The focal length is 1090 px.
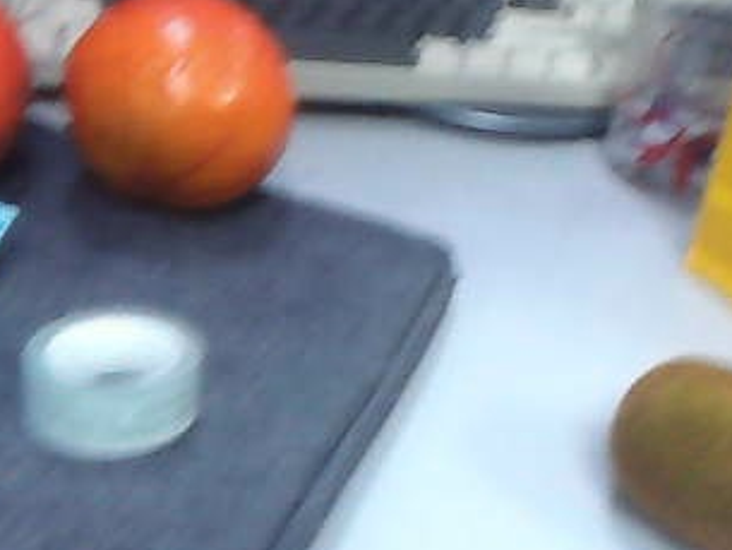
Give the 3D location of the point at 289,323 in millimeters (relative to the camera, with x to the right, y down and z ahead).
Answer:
(-25, 16, 370)

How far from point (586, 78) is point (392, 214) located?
0.487 ft

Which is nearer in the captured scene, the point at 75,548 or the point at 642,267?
the point at 75,548

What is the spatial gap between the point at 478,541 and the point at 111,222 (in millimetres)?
183

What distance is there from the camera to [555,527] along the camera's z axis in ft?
1.084

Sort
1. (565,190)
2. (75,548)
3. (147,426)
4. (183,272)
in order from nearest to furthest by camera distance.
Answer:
(75,548) → (147,426) → (183,272) → (565,190)

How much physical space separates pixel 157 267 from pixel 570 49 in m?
0.294

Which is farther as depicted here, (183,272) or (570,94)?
(570,94)

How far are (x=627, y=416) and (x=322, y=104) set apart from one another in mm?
307

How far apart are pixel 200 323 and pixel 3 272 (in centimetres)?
6.8

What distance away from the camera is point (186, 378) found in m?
0.318

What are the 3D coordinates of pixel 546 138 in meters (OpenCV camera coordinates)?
(0.096, -0.074, 0.577)

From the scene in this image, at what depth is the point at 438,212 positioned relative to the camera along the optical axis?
494 millimetres

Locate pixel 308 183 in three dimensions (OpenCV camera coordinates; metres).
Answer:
(-0.026, -0.042, 0.503)

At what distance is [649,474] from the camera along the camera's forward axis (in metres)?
0.318

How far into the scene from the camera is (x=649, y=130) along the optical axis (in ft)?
1.726

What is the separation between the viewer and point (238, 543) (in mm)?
284

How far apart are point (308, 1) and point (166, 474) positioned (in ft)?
1.112

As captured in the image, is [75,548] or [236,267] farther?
[236,267]

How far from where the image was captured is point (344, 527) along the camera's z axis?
323 millimetres

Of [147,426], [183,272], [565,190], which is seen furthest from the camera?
[565,190]

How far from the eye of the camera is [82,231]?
1.324 ft

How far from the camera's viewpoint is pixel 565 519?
33.3cm
